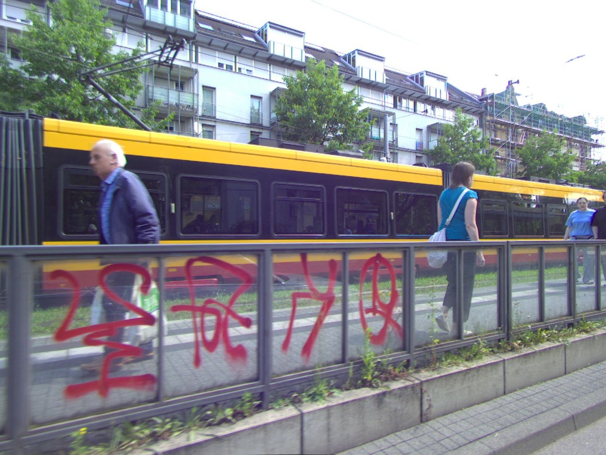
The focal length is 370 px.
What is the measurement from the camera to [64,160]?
6.49 meters

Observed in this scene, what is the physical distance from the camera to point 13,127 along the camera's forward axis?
6.28m

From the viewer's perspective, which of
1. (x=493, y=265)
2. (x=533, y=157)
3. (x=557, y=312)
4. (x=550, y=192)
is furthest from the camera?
(x=533, y=157)

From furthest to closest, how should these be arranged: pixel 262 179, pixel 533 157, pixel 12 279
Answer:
pixel 533 157, pixel 262 179, pixel 12 279

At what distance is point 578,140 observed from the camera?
185 feet

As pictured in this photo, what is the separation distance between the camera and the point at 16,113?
6904mm

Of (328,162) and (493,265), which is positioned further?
(328,162)

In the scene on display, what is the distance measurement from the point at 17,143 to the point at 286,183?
204 inches

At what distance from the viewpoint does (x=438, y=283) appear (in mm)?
3852

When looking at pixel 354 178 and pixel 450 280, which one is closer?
pixel 450 280

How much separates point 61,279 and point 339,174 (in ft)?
21.4

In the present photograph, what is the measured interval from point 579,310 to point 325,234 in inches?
232

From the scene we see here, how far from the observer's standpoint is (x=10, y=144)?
6288mm

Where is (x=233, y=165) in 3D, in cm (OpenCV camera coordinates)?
(-152, -130, 813)

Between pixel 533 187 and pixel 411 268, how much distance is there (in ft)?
46.6

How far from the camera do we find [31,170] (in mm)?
6448

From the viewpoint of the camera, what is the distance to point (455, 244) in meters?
3.11

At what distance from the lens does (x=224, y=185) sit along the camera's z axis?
34.1 feet

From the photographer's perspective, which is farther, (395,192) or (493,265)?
(395,192)

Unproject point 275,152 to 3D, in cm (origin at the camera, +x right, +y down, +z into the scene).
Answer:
(-65, -169, 879)

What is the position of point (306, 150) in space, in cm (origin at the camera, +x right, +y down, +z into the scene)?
(10, -181, 919)

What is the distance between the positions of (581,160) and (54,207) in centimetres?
6289

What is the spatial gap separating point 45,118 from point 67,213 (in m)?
2.27
